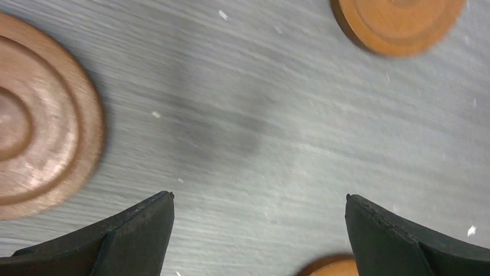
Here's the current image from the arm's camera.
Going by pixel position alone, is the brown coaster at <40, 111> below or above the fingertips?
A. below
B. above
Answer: B. above
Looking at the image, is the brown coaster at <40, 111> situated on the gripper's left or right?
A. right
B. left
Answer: B. left
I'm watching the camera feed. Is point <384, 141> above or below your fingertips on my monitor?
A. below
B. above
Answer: B. above
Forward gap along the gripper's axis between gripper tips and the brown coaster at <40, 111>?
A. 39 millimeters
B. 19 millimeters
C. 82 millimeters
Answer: A. 39 millimeters
